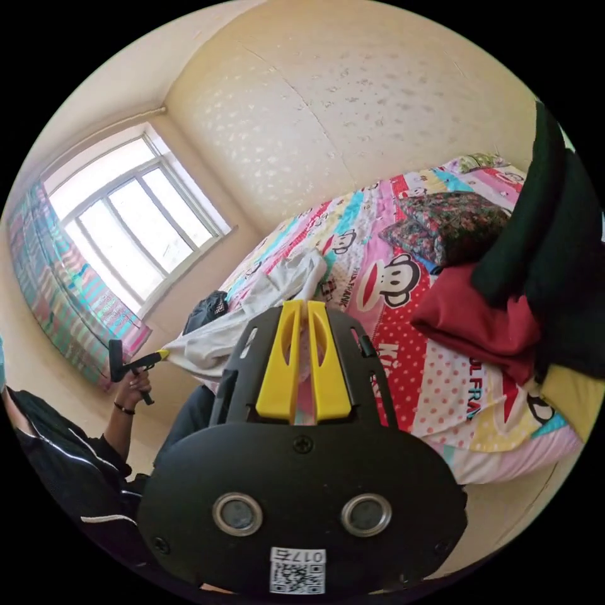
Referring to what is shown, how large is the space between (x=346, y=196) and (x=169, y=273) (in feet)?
6.38

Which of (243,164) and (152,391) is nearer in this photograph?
(152,391)

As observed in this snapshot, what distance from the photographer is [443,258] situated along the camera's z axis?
284mm

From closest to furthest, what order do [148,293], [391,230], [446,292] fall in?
1. [446,292]
2. [391,230]
3. [148,293]

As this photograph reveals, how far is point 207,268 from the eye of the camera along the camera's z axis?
1.71 metres

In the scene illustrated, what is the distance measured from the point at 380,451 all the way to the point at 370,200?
1.32m

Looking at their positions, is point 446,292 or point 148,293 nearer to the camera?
point 446,292

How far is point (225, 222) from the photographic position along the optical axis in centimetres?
190.2

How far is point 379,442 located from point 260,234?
8.273 ft

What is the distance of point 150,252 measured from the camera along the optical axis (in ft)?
4.59

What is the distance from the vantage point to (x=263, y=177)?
158.5cm

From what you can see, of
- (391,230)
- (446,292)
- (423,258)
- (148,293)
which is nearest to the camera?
(446,292)

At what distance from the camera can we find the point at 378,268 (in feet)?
1.65

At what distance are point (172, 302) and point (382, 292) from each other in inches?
69.44

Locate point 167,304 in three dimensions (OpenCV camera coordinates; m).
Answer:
(-1.276, -0.043, 1.391)

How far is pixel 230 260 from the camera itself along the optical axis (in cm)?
191.2

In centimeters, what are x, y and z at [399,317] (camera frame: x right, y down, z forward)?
(21.2, 1.7, 34.6)

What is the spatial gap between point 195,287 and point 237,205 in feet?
4.08

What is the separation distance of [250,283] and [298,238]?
1.501 ft

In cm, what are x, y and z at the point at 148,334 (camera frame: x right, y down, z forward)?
(-134.4, 22.0, 118.1)

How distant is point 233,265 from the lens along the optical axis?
1.93m

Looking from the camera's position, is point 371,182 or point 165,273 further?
point 165,273

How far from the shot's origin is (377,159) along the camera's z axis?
1.04m
